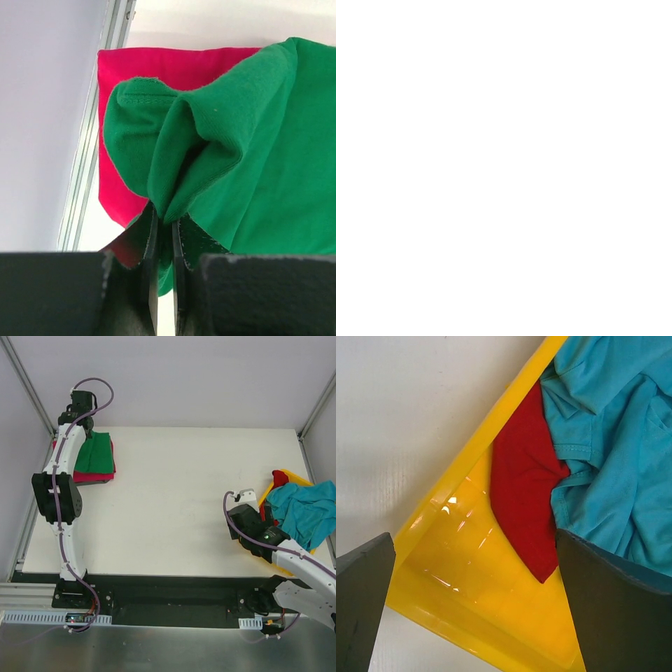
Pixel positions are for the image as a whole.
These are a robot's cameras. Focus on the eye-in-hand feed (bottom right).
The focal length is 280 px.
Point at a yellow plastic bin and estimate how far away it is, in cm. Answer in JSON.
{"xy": [463, 571], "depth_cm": 24.1}
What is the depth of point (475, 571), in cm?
24.5
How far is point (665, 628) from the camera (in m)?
0.063
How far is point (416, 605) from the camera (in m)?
0.166
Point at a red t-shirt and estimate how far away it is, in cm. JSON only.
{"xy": [524, 494], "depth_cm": 25.4}
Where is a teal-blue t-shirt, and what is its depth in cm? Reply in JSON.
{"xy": [634, 457], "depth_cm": 24.3}
